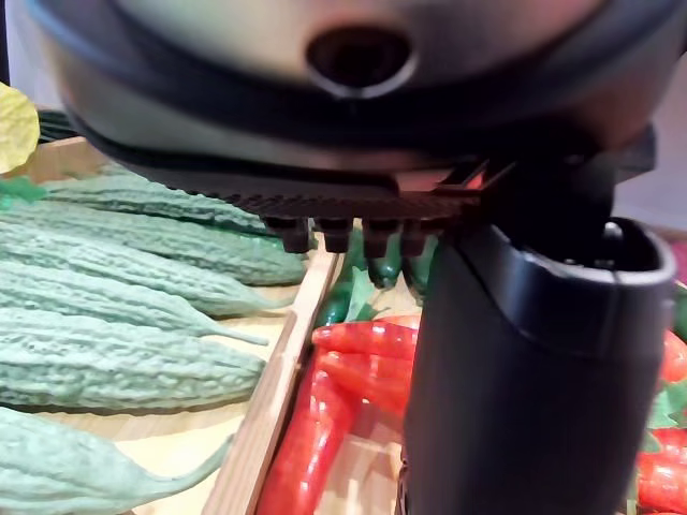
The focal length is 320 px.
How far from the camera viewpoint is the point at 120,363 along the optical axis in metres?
0.156

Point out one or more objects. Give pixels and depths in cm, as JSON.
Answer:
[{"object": "wooden divider", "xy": [268, 408], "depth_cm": 15.5}]

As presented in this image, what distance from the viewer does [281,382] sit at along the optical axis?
0.548 feet

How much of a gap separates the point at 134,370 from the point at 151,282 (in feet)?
0.225

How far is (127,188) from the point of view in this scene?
29.6cm

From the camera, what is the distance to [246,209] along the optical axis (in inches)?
3.09

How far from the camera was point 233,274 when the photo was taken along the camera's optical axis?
25.0cm

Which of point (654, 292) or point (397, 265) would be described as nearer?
point (654, 292)

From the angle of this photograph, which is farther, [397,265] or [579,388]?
[397,265]

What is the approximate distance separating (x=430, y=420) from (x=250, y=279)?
0.214m

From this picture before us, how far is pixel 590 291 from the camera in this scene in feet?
0.136

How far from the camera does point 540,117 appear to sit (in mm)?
44

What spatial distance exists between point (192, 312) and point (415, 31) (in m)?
0.198

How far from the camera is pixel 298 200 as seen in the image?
7.1 cm

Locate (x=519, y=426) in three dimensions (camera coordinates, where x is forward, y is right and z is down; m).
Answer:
(0.049, 0.025, 0.023)

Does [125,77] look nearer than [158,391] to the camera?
Yes

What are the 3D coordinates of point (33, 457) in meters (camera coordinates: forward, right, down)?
(0.120, -0.125, 0.070)

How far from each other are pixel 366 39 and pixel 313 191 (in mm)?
27
